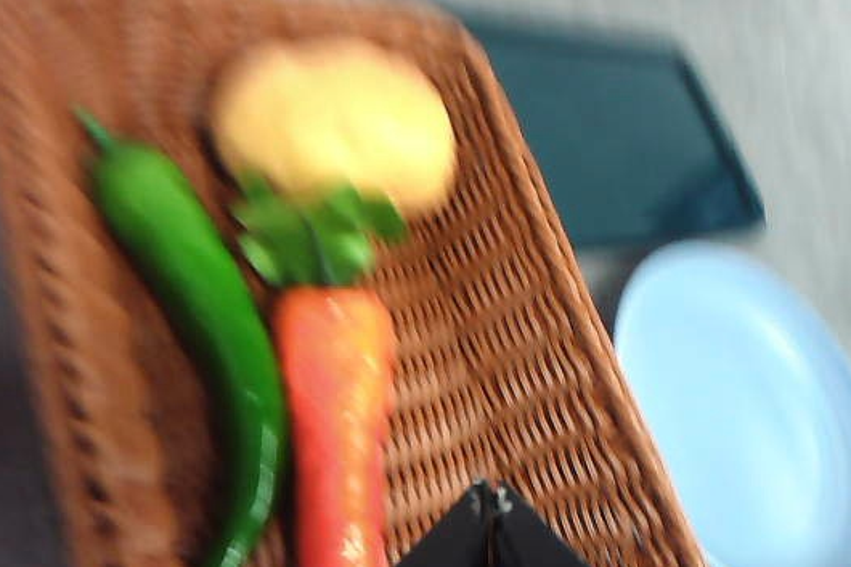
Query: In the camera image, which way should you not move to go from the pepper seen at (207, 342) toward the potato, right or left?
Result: left
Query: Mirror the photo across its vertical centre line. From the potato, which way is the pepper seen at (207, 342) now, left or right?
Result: right
